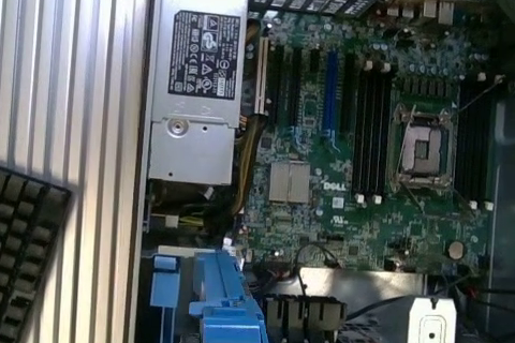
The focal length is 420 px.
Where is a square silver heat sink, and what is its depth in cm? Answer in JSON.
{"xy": [289, 182], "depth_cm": 46.5}
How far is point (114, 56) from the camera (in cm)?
47.5
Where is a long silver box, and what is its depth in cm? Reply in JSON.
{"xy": [195, 72], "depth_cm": 31.6}
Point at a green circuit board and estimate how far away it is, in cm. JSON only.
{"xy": [358, 136], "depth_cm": 47.7}
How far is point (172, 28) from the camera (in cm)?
31.5
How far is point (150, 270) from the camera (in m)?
0.33
